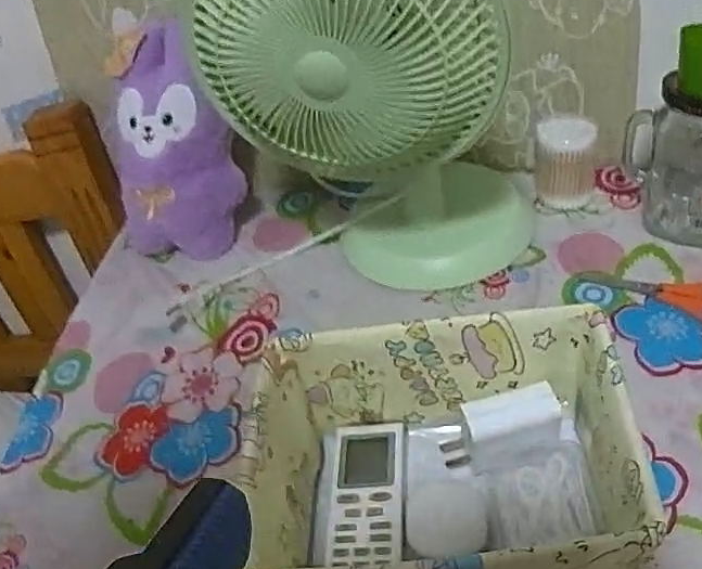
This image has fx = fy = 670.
- What's the camera depth reading for the point at <471, 515> in inches? No need to be exact.
- Approx. 14 inches
- I'd like the distance from the camera to the point at <203, 63>. Measure in inches. No need to be exact.
- Approx. 17 inches
- Checking: how far is the point at <314, 359> from my camera right now in inches? No need to be exact.
- Approx. 16 inches
- Is the point at <9, 371> farther from the camera than the point at <97, 474>, or is it the other way around?
- The point at <9, 371>
